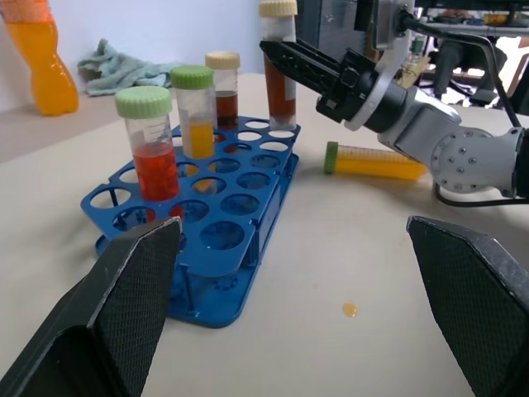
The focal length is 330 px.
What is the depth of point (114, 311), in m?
0.062
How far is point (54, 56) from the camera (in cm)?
48.7
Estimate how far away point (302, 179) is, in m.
0.352
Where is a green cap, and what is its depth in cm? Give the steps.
Position in the image: (331, 158)
Edges: (328, 173), (333, 141)
Size in the image = √((333 − 328)² + (173 − 141)²) = 32 px
Actual size ≈ 3.6 cm
Depth = focal length × actual size / size in the image = 330 × 3.6 / 32 = 37.1 cm
